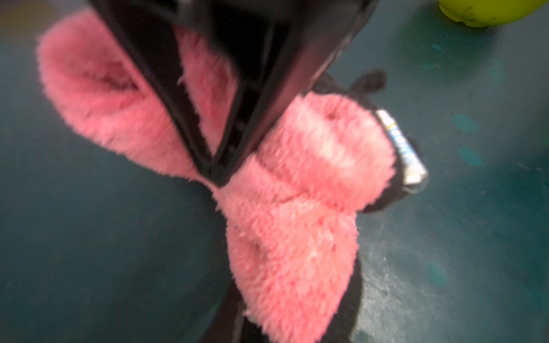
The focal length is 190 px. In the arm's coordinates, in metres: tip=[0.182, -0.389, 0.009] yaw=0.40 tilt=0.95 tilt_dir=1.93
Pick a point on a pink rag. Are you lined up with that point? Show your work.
Pink rag: pixel (317, 170)
Spot straight below the gripper: (272, 275)
Offset right in the picture ≈ 0.008 m
Offset up in the picture ≈ 0.024 m
Picture right, in the arm's axes = (cos(yaw), sin(yaw)) = (cos(0.40), sin(0.40)) = (0.921, 0.389)
Picture up, in the arm's axes = (-sin(yaw), cos(yaw)) = (-0.389, 0.921)
Move = offset right * picture right + offset up * picture up = 0.008 * (0.921, 0.389) + 0.024 * (-0.389, 0.921) = (-0.002, 0.025) m
New position = tip + move = (0.182, -0.389) + (-0.002, 0.025) = (0.180, -0.364) m
Distance to move = sqrt((-0.002)^2 + 0.025^2) = 0.025 m
Lined up (within 0.02 m)? 0.025 >= 0.02, so no
